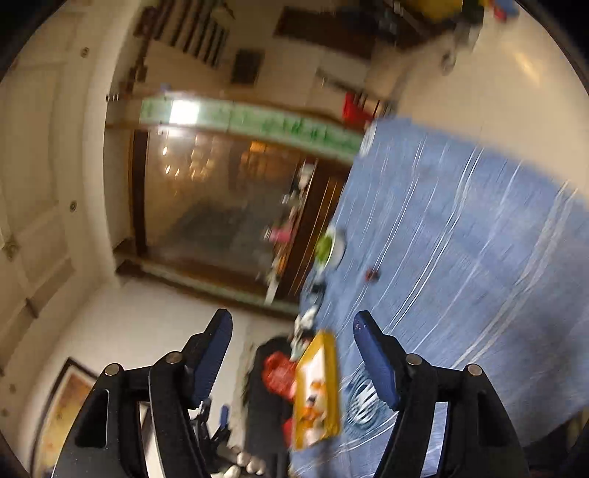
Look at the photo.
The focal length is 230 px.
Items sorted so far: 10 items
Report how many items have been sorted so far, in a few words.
10 items

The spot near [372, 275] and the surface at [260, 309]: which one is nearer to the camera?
The spot near [372, 275].

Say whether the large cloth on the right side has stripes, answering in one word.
Yes

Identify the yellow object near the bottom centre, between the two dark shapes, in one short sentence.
It is a yellow tray with some small items in it.

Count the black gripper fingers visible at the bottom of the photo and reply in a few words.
Two gripper fingers

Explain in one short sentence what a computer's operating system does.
It manages the computer's hardware and lets programs run on it.

